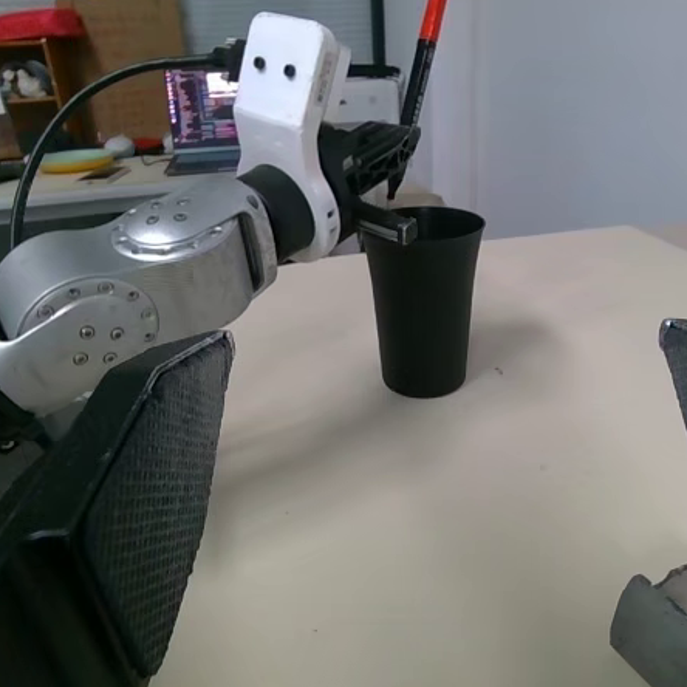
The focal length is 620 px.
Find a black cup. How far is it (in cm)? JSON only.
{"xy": [424, 302], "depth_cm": 37.4}
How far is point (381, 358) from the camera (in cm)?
41.7
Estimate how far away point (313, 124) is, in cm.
27.4
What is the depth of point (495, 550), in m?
0.284
